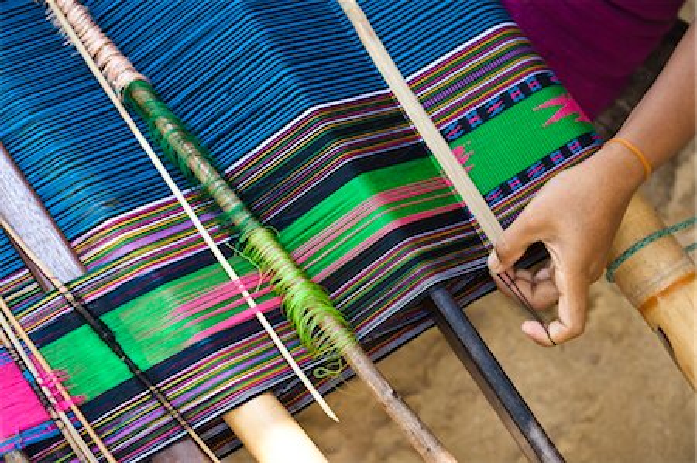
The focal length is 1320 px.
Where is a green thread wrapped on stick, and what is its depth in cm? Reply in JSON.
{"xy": [253, 233], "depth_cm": 107.0}
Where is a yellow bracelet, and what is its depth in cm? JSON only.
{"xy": [634, 152], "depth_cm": 104.3}
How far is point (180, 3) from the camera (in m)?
1.168
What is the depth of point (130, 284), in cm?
105.1
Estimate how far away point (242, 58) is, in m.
1.140
